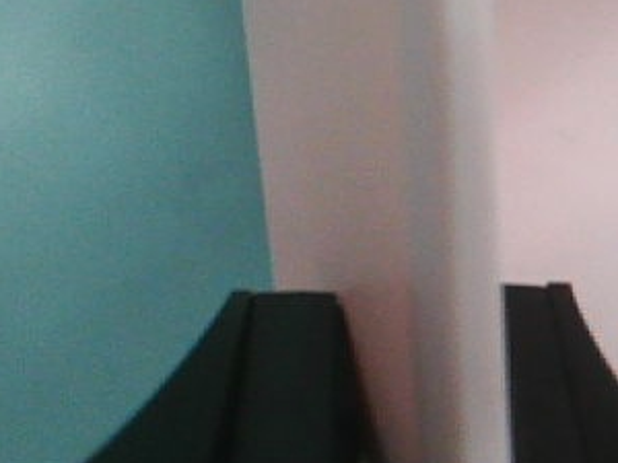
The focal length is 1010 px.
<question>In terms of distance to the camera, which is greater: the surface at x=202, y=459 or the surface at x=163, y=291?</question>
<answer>the surface at x=163, y=291</answer>
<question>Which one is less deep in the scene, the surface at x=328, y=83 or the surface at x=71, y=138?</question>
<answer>the surface at x=328, y=83</answer>
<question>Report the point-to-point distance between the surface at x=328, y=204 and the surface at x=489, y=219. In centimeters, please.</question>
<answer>approx. 3.9 cm</answer>
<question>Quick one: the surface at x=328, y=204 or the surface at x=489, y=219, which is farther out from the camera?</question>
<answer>the surface at x=328, y=204</answer>
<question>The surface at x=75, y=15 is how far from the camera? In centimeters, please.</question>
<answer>approx. 147.7 cm</answer>
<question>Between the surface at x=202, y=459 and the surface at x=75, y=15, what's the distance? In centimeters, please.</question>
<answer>approx. 146.8 cm</answer>
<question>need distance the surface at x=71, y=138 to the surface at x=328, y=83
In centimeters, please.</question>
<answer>approx. 119.7 cm</answer>
